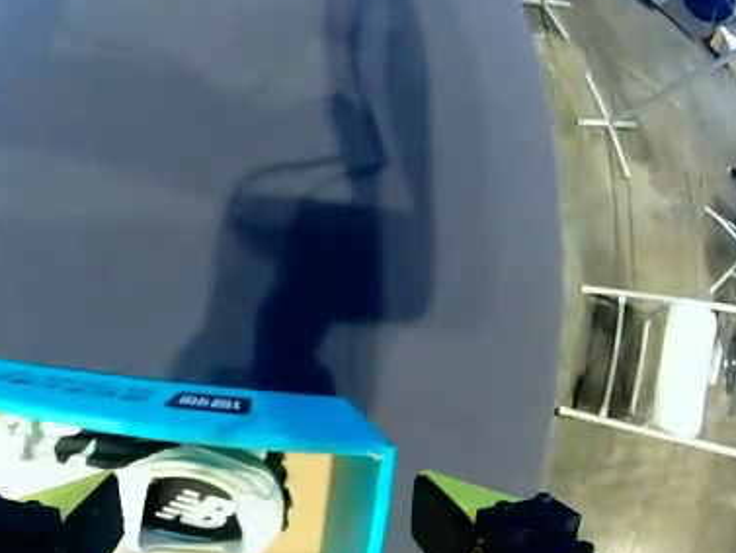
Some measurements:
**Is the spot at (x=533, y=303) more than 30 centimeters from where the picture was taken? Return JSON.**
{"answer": true}

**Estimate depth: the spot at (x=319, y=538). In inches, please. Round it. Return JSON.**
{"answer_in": 13}

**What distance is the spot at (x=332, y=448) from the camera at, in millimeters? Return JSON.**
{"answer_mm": 208}

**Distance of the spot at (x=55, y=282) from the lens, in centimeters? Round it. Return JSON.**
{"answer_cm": 30}

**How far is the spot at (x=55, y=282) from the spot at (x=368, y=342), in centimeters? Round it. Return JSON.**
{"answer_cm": 29}

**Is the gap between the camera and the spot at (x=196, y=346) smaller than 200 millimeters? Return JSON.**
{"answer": false}

